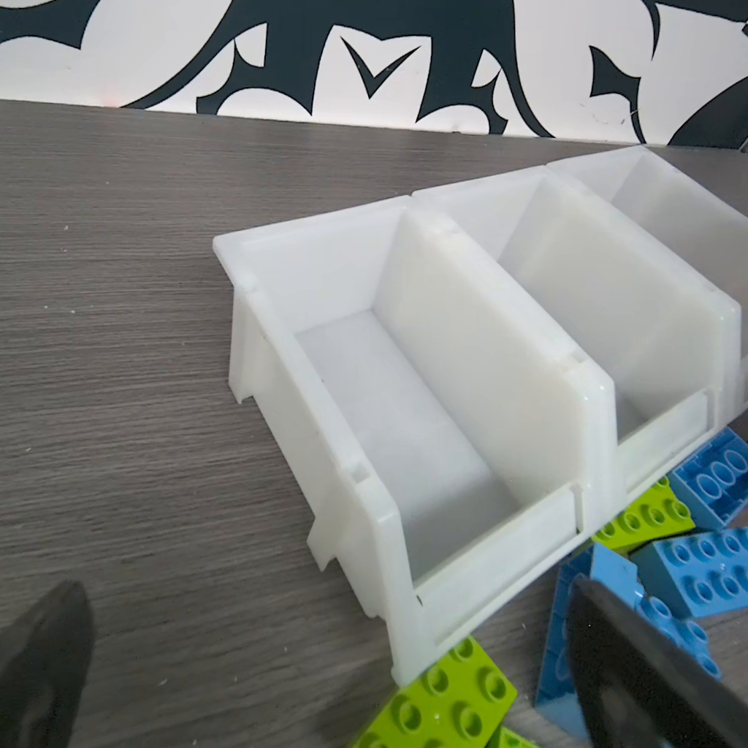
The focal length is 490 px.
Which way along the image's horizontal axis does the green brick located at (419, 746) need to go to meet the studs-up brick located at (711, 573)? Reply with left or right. right
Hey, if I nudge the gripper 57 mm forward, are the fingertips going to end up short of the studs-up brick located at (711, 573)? yep
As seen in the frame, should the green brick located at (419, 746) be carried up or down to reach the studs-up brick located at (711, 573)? up
